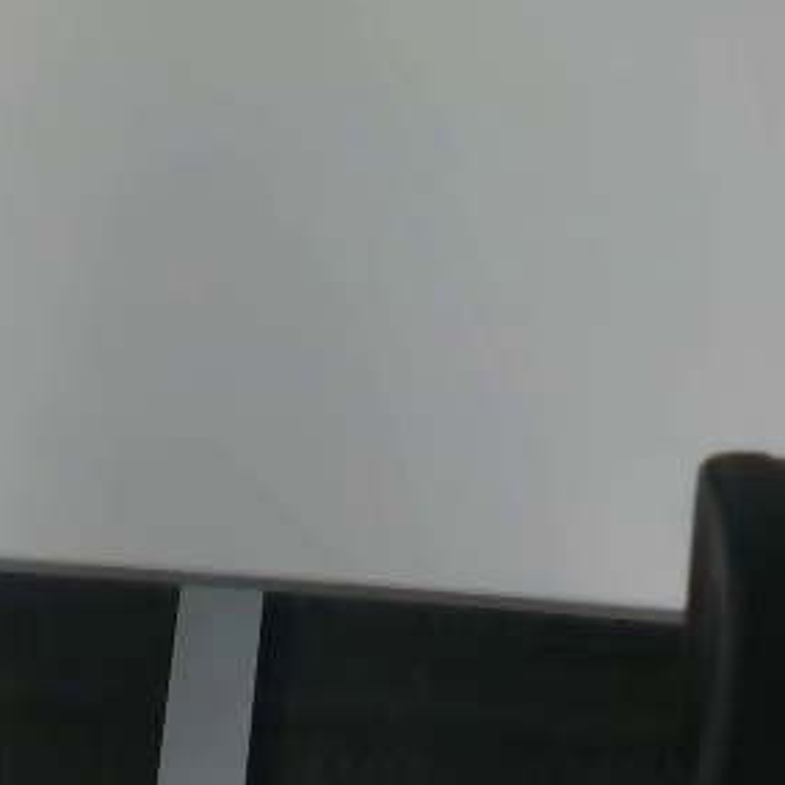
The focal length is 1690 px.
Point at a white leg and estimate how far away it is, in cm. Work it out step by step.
Location: (208, 725)
Endpoints: (168, 703), (250, 710)
Apparent span = sqrt((250 - 168)**2 + (710 - 703)**2) = 82 px
Physical span ~ 5.8 cm
Depth = focal length * physical span / apparent span = 1690 * 5.8 / 82 = 119.5 cm
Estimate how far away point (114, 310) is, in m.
0.49
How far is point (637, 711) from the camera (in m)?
1.21
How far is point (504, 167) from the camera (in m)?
0.52
